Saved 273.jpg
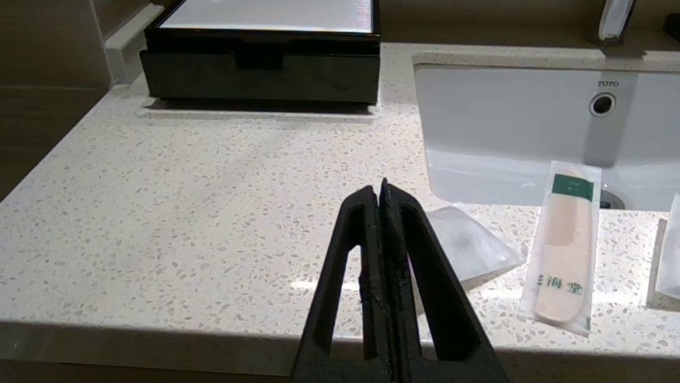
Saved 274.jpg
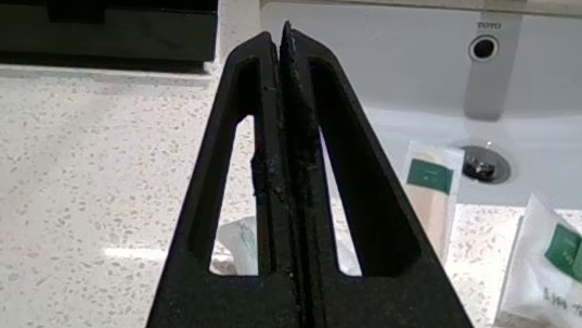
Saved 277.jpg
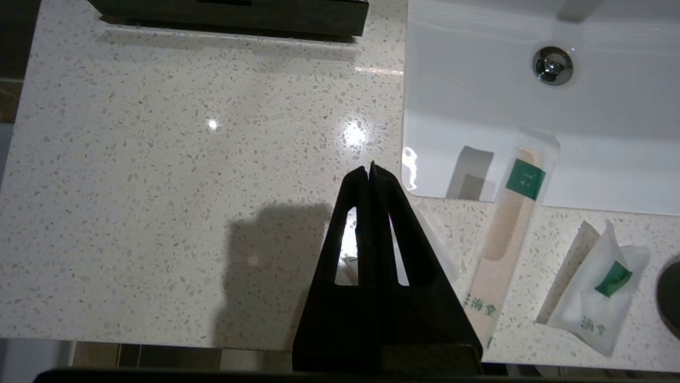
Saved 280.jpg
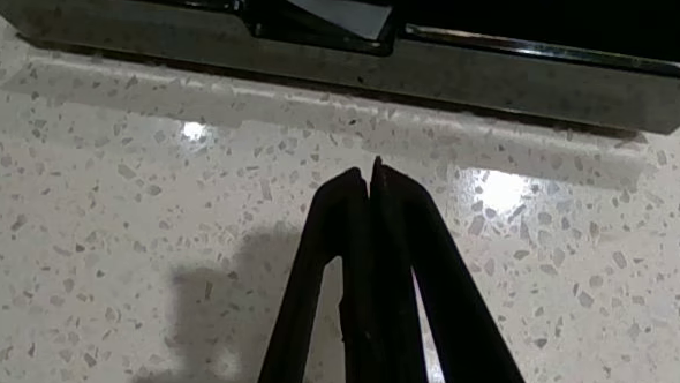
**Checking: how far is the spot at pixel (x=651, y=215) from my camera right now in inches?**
~9.5 in

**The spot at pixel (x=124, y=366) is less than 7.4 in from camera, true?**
No

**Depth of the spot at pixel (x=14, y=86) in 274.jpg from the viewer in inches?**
~20.0 in

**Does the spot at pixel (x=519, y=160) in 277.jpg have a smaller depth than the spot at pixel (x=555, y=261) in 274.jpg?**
Yes

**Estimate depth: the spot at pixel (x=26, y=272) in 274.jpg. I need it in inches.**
~15.2 in

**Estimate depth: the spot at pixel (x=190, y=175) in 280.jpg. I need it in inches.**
~9.9 in

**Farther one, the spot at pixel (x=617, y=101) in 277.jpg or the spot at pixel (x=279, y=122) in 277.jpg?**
The spot at pixel (x=617, y=101) in 277.jpg

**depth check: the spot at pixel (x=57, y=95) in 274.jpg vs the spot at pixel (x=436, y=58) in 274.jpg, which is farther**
The spot at pixel (x=436, y=58) in 274.jpg

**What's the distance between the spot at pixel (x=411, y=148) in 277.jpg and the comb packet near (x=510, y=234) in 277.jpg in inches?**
~7.0 in

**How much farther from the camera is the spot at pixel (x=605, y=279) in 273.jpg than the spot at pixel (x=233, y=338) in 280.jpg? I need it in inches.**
2.6 in

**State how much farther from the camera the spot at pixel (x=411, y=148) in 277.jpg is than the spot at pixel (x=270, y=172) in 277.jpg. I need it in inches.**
~5.8 in

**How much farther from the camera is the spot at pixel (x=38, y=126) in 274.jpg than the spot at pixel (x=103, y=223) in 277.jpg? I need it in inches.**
8.3 in

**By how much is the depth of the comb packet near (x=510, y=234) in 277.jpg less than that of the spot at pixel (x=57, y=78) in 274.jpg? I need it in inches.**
9.4 in

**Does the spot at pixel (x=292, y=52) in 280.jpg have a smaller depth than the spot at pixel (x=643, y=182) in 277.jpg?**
Yes

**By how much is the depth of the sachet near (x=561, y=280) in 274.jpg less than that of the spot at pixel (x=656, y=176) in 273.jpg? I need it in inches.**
9.3 in

